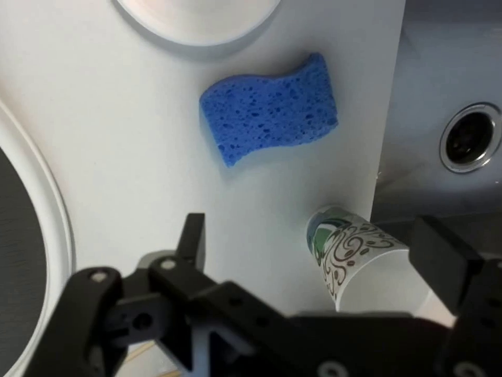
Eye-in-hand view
Quick one: is the sponge at pixel x=267, y=111 under 4.1 cm wide? No.
Estimate how far from the lens the sponge at pixel x=267, y=111 is. Measure in centimetres. 33.3 cm.
The sponge at pixel x=267, y=111: how long (centimetres)? 11.1 cm.
